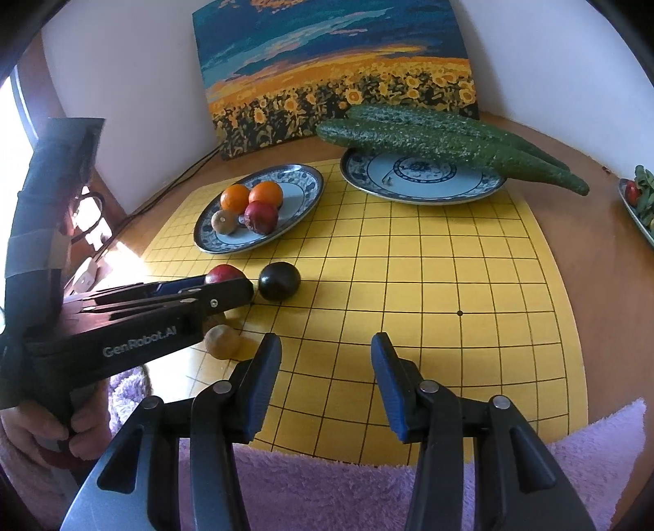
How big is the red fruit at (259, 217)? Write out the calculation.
Real span ≈ 2.7 cm
Opposite edges: (255, 232), (265, 202)
Apparent span = sqrt((265 - 255)^2 + (232 - 202)^2) = 32 px
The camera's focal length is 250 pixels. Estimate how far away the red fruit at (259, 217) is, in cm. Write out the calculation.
Depth = focal length * real span / apparent span = 250 * 2.7 / 32 = 21.1 cm
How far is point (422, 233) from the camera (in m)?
0.182
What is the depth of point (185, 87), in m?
0.369
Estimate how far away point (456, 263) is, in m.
0.157
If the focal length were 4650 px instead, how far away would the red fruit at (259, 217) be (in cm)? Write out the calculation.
Depth = focal length * real span / apparent span = 4650 * 2.7 / 32 = 392.3 cm
